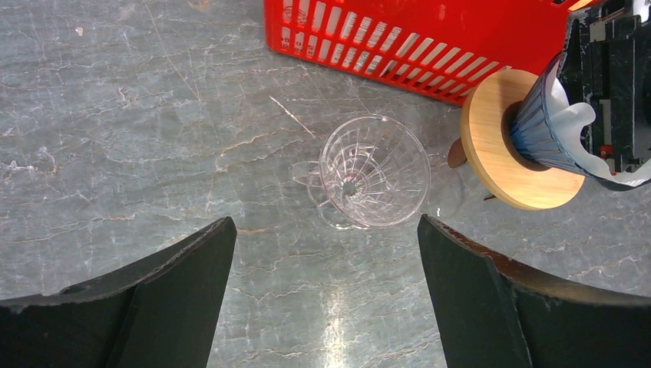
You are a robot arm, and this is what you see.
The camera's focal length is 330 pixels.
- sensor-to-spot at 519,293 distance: 0.072 m
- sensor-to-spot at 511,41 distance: 0.296 m
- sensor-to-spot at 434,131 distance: 0.421 m
